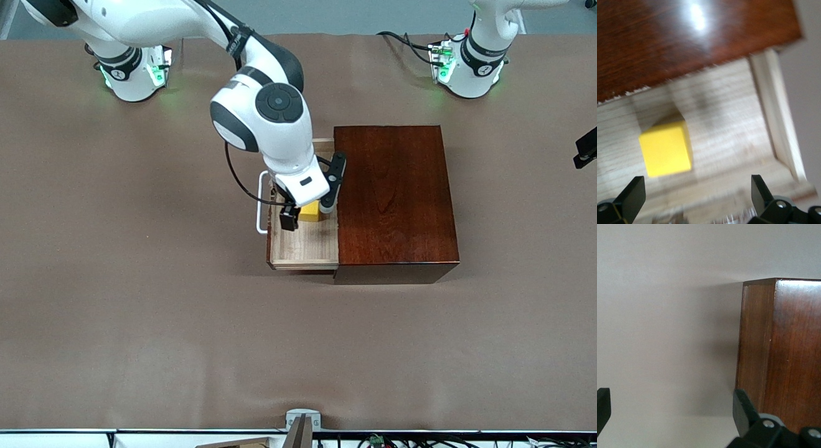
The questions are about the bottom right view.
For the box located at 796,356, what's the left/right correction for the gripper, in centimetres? I'd say 22.1 cm right.
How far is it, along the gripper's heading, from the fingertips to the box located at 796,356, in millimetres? Around 224 mm to go.
